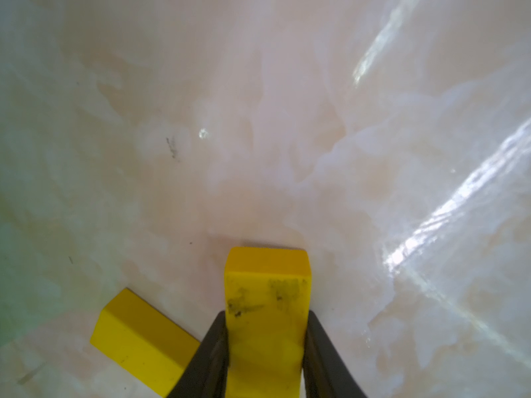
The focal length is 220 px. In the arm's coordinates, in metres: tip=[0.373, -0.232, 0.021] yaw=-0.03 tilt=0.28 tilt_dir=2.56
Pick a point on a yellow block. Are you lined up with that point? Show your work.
Yellow block: pixel (268, 276)
Where the gripper would land: (267, 321)
Offset right in the picture ≈ 0.003 m
Offset up in the picture ≈ 0.030 m
Picture right, in the arm's axes = (cos(yaw), sin(yaw)) = (cos(-0.03), sin(-0.03)) = (1.000, -0.030)
Picture up, in the arm's axes = (-sin(yaw), cos(yaw)) = (0.030, 1.000)
Move = offset right * picture right + offset up * picture up = 0.003 * (1.000, -0.030) + 0.030 * (0.030, 1.000) = (0.004, 0.030) m
Goal = tip + move = (0.373, -0.232) + (0.004, 0.030) = (0.377, -0.202) m
Distance to move = sqrt(0.004^2 + 0.030^2) = 0.030 m
Lined up (within 0.02 m)? 0.030 >= 0.02, so no
